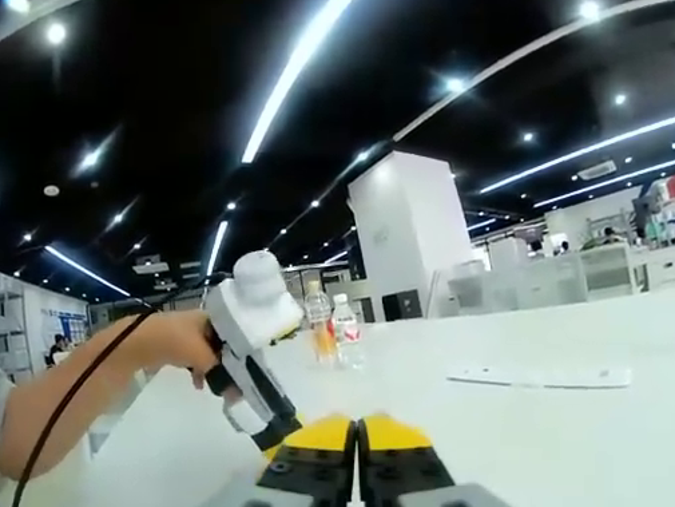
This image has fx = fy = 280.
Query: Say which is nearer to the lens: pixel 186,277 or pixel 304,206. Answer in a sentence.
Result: I'd say pixel 304,206.
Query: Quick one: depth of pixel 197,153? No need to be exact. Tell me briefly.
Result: About 2.8 m from the camera.
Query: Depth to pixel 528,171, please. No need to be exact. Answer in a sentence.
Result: I'd say 4.1 m.
